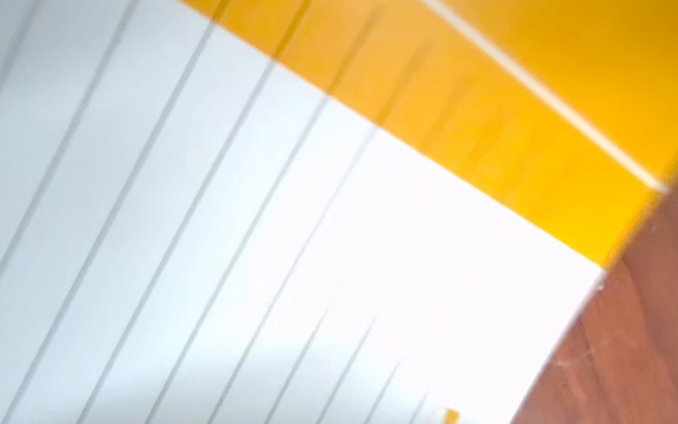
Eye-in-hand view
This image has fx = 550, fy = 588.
| range to the spot at pixel (663,360) | 12.4 cm. |
| the spot at pixel (173,143) distance from viewpoint | 8.9 cm. |
| the spot at pixel (33,423) camera depth | 9.0 cm. |
| the spot at pixel (181,118) vs the spot at pixel (569,355) nearer | The spot at pixel (181,118). |
